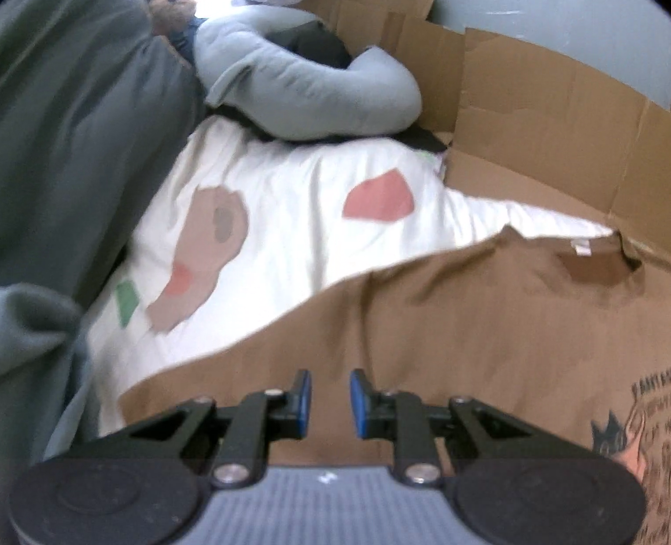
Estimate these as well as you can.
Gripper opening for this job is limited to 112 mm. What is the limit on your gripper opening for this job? 112 mm
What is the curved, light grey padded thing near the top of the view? A neck pillow
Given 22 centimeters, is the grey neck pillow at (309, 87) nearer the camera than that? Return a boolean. false
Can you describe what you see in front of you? My open gripper is facing a brown T-shirt spread over a white patterned sheet, with a grey neck pillow, cardboard and some grey-blue fabric around it.
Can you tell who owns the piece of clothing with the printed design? No, I can't tell who owns it from the photo.
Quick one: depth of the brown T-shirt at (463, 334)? 23.0 centimeters
